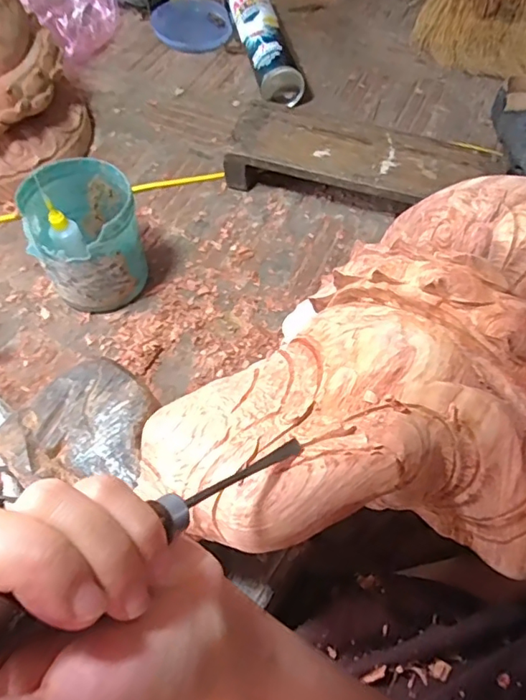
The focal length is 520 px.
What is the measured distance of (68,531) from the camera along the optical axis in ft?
0.476

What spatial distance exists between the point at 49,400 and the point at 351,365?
0.659 feet

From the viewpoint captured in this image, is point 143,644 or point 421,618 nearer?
point 143,644

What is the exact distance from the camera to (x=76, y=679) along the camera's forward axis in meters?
0.141

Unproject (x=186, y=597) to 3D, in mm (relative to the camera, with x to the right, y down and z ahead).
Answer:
(-26, 82, 173)

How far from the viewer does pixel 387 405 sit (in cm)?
26.8

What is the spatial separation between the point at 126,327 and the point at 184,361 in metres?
0.077

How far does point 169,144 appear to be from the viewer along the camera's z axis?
0.715 metres

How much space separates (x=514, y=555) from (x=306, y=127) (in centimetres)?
53.3

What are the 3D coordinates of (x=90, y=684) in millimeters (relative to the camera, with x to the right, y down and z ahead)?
(-47, 90, 140)

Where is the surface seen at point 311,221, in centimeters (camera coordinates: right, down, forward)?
(6.1, -16.0, 64.5)

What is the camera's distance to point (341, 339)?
30.6 centimetres

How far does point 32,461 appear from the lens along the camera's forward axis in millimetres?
328

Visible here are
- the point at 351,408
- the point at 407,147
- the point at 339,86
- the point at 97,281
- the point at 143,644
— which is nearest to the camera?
the point at 143,644

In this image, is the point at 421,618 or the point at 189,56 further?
the point at 189,56

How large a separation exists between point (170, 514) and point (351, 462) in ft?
0.311

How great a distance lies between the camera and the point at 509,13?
0.754 m

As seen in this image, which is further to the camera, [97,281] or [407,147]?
[407,147]

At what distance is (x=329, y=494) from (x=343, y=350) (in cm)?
9.0

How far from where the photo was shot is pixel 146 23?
832mm

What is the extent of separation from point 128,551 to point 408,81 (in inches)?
31.99

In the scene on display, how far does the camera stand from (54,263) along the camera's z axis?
50.3cm

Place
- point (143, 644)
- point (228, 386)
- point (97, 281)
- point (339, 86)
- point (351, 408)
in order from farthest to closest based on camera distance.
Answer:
point (339, 86) → point (97, 281) → point (228, 386) → point (351, 408) → point (143, 644)
